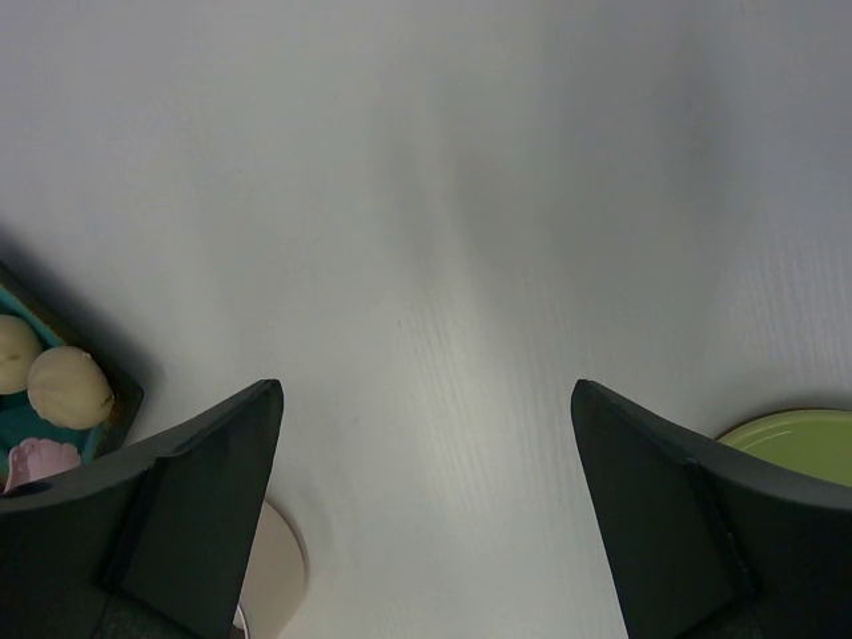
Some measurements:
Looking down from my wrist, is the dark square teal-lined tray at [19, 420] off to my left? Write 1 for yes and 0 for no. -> 1
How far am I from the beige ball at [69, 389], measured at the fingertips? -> 30.0 cm
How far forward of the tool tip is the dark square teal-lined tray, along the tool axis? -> 13.0 cm
